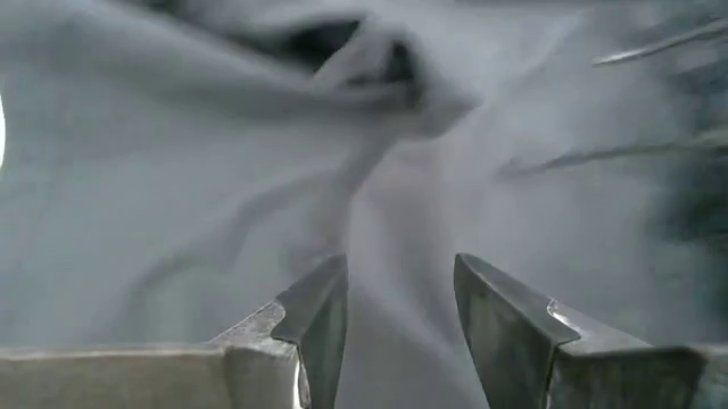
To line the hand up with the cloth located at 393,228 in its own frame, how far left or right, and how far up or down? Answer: It's 0.1 inches right and 0.9 inches down in the gripper's frame.
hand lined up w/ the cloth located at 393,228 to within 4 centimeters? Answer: Yes.
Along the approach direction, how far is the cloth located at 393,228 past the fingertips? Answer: Around 3.4 inches to go.
